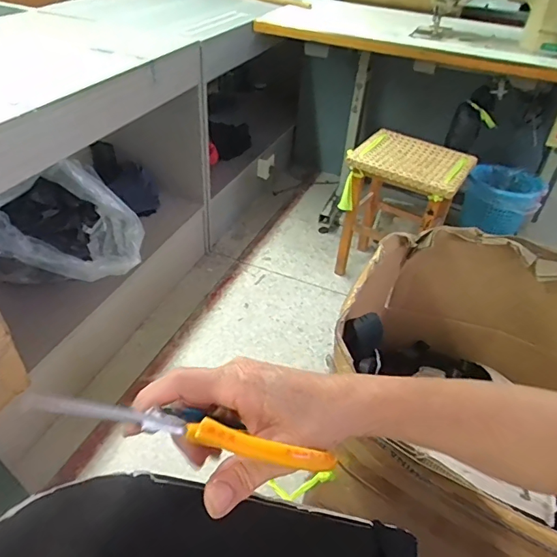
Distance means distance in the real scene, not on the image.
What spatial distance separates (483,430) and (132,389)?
48.37 inches

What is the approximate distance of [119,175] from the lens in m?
1.704

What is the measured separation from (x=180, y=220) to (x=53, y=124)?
2.044 feet

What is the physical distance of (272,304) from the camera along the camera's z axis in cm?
161.2

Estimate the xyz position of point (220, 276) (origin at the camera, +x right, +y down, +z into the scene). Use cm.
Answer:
(-21.9, -0.9, 174.1)

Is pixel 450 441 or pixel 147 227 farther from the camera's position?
pixel 147 227

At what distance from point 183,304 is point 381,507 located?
111.0 centimetres

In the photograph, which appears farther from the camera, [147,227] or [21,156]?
[147,227]

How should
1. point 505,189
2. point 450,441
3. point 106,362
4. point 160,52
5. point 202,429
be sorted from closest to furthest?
1. point 202,429
2. point 450,441
3. point 160,52
4. point 106,362
5. point 505,189

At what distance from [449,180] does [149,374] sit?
40.97 inches

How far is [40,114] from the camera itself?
1.061m

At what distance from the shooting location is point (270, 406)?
10.08 inches

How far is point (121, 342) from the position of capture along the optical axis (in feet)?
4.837

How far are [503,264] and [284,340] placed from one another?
2.488 feet

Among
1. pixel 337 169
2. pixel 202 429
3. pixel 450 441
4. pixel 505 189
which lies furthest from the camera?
pixel 337 169

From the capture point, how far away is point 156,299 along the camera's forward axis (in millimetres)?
1562

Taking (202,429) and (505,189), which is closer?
(202,429)

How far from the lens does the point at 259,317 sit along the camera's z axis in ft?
5.156

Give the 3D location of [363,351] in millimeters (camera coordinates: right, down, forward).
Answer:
(139, 120, 757)

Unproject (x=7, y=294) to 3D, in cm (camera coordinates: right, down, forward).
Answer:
(-69.7, 4.1, 119.0)

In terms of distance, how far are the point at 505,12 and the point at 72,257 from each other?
210.6 centimetres

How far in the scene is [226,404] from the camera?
10.08 inches

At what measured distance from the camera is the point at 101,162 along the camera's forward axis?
167.2 cm
